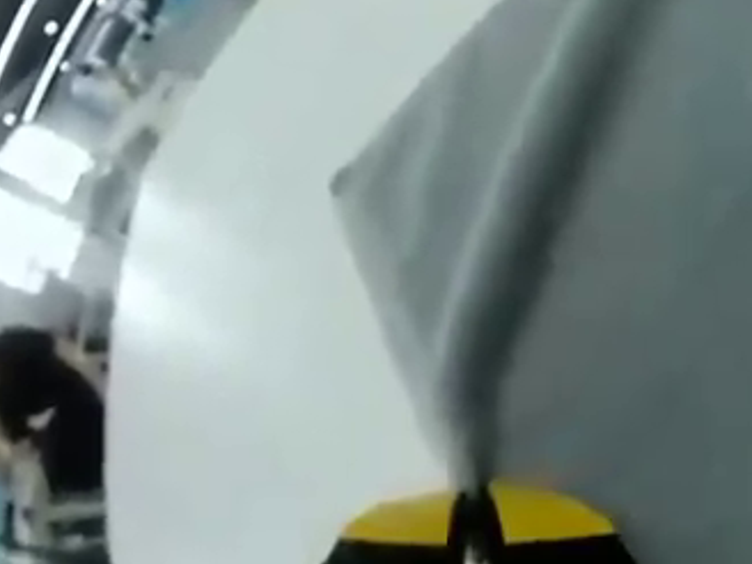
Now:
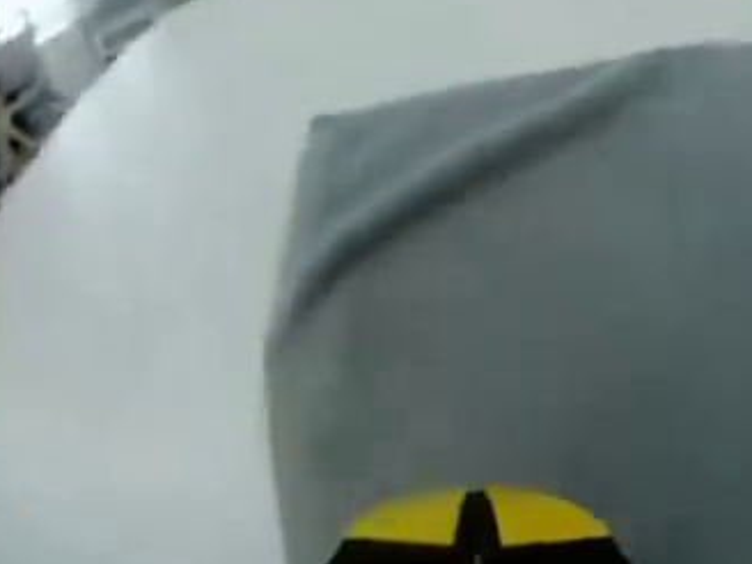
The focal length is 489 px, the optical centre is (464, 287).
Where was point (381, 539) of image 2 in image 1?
on the gripper
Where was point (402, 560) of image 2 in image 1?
on the gripper
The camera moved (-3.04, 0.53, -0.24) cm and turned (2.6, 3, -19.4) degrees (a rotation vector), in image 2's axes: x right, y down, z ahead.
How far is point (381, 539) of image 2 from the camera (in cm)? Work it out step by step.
In image 1: it moves with the camera, so can't triangulate
Depth by eye ≈ 8.7 cm
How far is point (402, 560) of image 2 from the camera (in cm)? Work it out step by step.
In image 1: it moves with the camera, so can't triangulate
Depth by eye ≈ 8.1 cm
